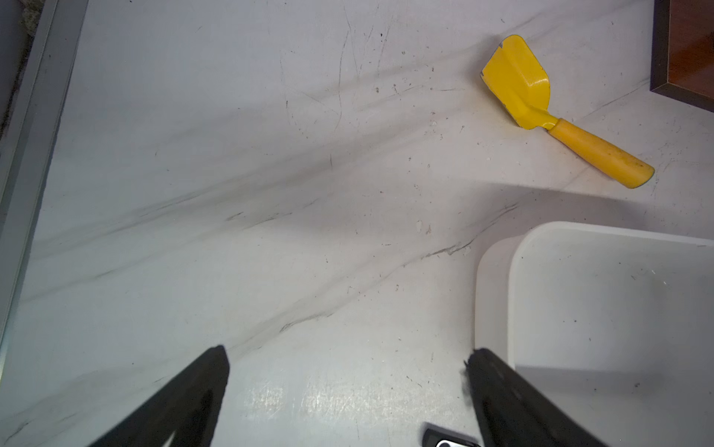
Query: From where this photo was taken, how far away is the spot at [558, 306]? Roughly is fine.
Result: About 10in.
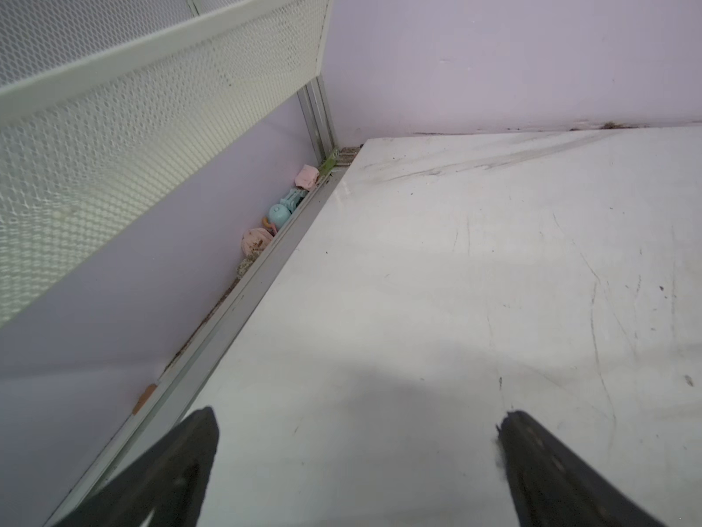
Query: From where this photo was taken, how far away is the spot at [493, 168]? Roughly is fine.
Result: About 13in.
